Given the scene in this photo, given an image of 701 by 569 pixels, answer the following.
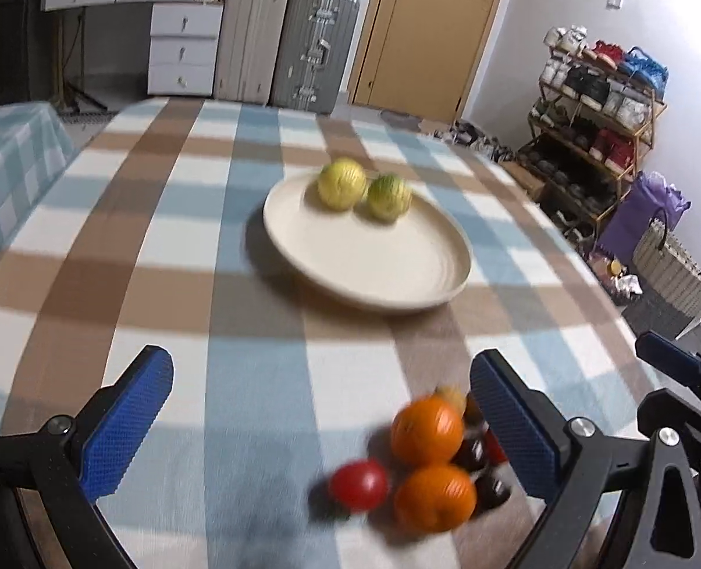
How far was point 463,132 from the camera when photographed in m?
2.277

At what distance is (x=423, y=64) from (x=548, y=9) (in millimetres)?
1105

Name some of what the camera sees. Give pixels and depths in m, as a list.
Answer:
- shoe rack [593, 126]: 1.376 m
- cream plate [377, 260]: 0.330 m
- yellow fruit [341, 184]: 0.347 m
- checked tablecloth [214, 254]: 0.280 m
- greenish fruit [389, 197]: 0.358 m

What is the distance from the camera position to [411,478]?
6.65 inches

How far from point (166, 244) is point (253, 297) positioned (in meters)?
0.093

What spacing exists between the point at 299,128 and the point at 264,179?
0.191 meters

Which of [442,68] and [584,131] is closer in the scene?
[584,131]

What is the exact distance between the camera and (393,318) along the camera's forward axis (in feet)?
0.938

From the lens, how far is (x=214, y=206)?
0.327 m

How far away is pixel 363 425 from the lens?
21.2cm

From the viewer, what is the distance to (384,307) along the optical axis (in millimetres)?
263

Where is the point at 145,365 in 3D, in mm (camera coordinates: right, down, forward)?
(-59, 25, 90)

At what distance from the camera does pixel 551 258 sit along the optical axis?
0.442m

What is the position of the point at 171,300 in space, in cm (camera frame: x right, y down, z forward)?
(-12.8, 1.4, 23.5)

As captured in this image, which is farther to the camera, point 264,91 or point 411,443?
point 264,91

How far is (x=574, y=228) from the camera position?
149.7 centimetres

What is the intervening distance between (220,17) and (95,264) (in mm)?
1794

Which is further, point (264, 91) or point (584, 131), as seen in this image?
point (264, 91)
